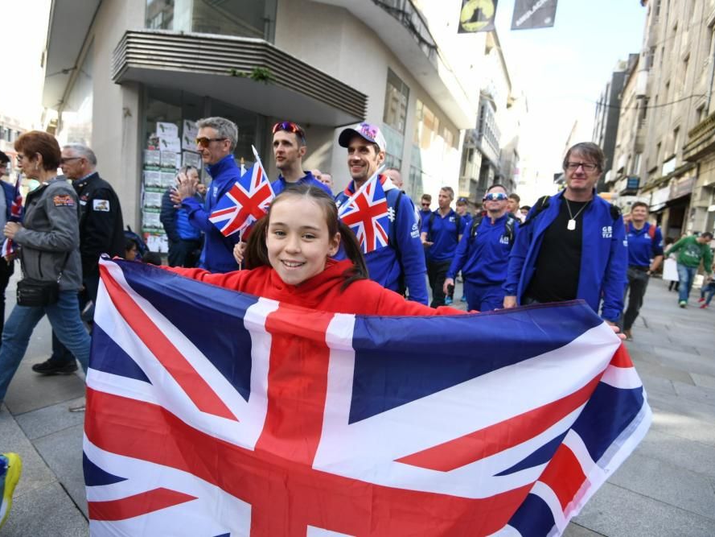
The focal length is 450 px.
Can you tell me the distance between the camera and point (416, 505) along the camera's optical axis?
155 centimetres

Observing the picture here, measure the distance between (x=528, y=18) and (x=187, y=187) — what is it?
26.8 ft

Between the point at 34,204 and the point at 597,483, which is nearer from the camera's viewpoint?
the point at 597,483

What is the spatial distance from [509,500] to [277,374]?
926 millimetres

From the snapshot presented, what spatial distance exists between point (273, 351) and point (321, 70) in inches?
383

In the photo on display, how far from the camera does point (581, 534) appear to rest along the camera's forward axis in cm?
228

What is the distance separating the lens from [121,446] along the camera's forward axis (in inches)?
68.8

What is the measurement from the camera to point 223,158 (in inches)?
120

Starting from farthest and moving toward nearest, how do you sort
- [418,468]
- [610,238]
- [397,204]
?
[610,238], [397,204], [418,468]

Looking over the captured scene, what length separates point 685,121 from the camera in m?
21.2

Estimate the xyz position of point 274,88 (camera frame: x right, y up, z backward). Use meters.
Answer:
(-1.60, 3.47, -8.67)

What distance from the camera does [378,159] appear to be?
2.80 meters

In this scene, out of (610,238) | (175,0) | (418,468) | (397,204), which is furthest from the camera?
(175,0)

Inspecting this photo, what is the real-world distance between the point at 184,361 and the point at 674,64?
31460mm

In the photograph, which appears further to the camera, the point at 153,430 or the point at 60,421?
the point at 60,421

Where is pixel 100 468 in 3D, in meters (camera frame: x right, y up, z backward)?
(-1.01, -0.78, -1.74)

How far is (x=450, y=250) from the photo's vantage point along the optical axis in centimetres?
740

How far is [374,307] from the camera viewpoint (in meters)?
1.73

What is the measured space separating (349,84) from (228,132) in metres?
8.69

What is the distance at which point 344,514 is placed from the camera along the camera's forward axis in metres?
1.54

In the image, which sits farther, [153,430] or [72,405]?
[72,405]

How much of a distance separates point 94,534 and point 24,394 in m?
2.03

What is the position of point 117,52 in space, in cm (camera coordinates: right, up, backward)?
(-464, 416, -861)
